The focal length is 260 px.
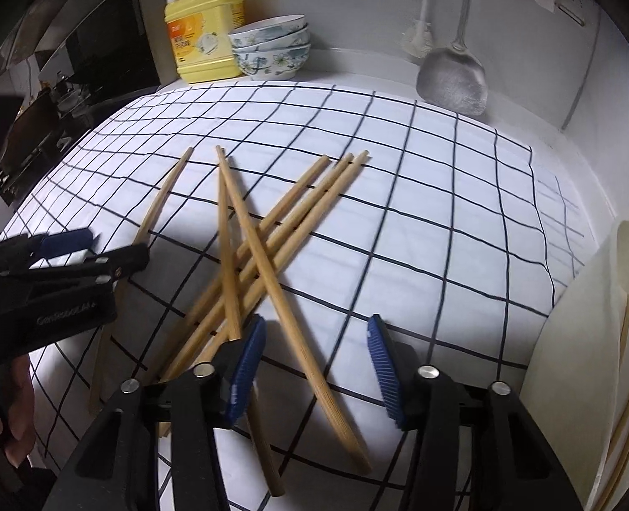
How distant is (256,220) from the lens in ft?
0.535

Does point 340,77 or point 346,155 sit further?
point 340,77

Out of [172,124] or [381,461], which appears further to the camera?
[172,124]

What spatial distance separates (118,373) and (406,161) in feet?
0.848

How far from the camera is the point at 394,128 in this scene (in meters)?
0.218

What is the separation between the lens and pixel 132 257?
126 millimetres

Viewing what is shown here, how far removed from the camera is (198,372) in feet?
0.230

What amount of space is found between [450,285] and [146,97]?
0.545 meters

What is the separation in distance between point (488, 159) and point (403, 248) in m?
0.157

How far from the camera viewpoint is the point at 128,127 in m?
0.276

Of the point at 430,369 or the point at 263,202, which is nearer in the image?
the point at 430,369

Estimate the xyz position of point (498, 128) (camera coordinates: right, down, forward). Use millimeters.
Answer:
(264, -187, 264)

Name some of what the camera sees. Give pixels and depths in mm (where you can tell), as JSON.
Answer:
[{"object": "cream holder", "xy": [564, 354]}, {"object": "metal spatula", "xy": [452, 83], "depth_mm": 227}]

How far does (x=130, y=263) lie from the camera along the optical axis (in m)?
0.124

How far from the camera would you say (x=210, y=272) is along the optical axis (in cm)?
14.2

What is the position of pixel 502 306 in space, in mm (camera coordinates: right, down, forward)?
(115, 30, 124)

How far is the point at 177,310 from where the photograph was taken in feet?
0.422

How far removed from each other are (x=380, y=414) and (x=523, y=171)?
0.258 metres
